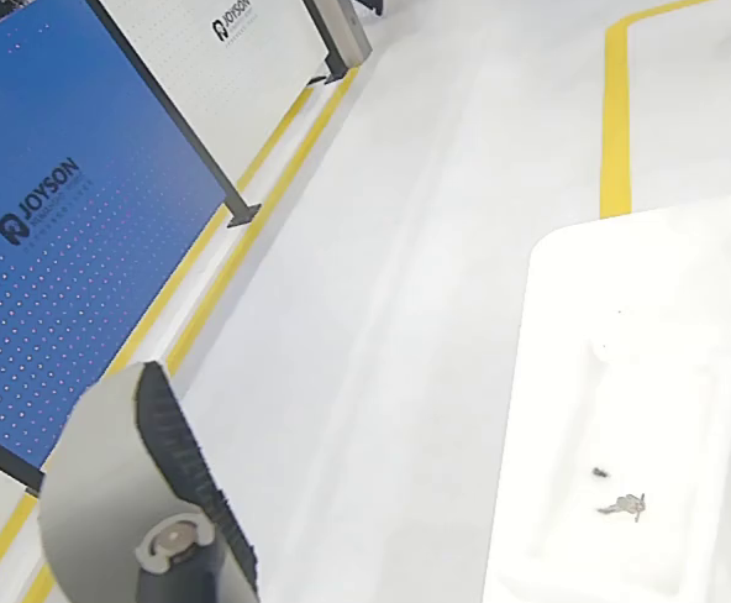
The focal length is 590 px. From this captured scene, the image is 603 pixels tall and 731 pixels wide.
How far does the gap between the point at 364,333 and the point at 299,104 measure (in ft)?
7.615

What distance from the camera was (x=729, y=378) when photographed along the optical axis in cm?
45.1

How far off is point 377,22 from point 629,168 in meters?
3.145

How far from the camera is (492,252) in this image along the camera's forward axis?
6.332 feet

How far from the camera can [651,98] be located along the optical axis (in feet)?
7.106

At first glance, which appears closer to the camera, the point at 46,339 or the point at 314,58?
the point at 46,339

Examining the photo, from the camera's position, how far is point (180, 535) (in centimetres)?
8.8

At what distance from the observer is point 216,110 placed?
3.120 metres

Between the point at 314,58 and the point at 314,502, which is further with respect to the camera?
the point at 314,58

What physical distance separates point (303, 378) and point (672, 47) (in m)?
1.997

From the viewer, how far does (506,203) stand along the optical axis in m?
2.103

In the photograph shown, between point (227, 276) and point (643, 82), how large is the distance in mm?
1873

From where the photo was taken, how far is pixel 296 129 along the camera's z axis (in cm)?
361.4

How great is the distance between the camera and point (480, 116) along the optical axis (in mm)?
2698

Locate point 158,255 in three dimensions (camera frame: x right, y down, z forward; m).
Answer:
(-0.840, -0.179, 2.691)

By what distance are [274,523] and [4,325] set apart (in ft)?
4.018

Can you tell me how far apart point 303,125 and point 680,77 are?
2.110m

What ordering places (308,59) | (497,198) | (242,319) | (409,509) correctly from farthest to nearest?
(308,59)
(242,319)
(497,198)
(409,509)

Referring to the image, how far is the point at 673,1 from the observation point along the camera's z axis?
2689mm

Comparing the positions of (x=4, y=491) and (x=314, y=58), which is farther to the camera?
(x=314, y=58)

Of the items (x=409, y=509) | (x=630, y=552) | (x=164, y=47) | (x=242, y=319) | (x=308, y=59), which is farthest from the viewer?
(x=308, y=59)

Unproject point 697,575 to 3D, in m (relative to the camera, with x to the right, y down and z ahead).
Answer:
(0.243, 0.201, 0.377)

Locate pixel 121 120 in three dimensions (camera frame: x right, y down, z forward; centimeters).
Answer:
(-92.3, -68.4, 259.3)
